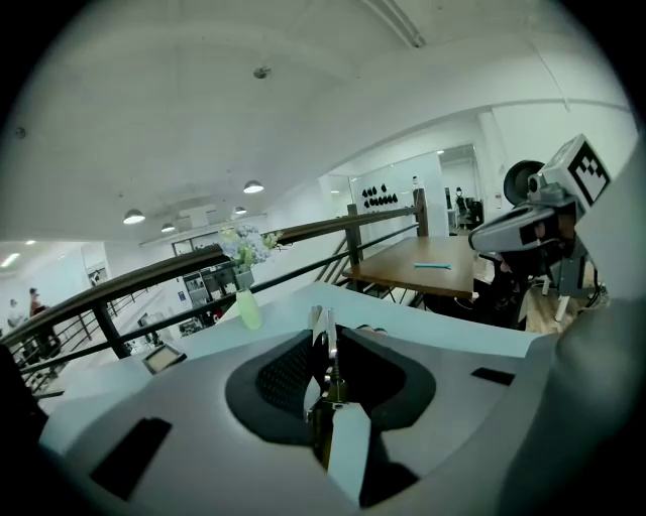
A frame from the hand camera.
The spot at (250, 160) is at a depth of 3.37 meters.
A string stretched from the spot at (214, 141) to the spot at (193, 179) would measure 1.40 meters.
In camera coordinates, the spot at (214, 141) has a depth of 2.24 meters.
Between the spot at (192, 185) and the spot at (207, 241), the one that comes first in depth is the spot at (192, 185).
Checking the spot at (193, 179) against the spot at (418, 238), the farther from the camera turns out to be the spot at (193, 179).
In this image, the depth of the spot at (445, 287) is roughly 0.44 meters.
